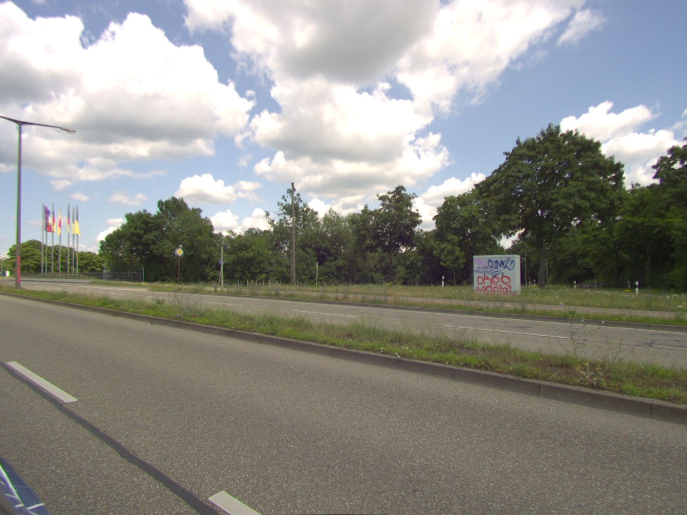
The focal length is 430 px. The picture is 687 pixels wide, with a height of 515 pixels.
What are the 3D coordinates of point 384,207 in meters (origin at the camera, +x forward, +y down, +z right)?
(44.40, -5.07, 4.21)

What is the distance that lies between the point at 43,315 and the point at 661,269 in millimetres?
56026

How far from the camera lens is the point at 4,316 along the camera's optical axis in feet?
43.0

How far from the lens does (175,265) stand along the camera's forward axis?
4791 cm

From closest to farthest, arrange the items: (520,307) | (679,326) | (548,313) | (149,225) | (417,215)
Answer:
(679,326), (548,313), (520,307), (417,215), (149,225)

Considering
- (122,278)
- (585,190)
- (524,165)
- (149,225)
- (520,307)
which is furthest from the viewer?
(122,278)

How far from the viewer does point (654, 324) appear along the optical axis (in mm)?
11474

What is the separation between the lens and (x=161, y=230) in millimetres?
51402

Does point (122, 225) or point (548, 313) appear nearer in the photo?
point (548, 313)

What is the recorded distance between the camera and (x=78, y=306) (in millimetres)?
14948

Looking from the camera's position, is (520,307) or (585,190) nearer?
(520,307)

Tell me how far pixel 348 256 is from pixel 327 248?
10.4 ft

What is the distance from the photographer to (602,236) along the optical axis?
55.6 metres

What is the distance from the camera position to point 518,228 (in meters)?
36.0

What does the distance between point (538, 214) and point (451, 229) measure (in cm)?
2612

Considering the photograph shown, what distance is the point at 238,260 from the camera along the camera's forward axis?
4471 centimetres

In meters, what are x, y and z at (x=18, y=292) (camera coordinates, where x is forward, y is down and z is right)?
(22.05, 1.79, -16.84)

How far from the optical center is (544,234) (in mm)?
37392

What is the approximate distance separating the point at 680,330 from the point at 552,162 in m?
27.7

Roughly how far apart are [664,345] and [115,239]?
55.9 meters

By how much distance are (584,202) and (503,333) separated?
2585cm

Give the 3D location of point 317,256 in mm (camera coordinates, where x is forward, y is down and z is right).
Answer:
(46995, -132, -2863)

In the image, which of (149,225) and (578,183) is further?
(149,225)
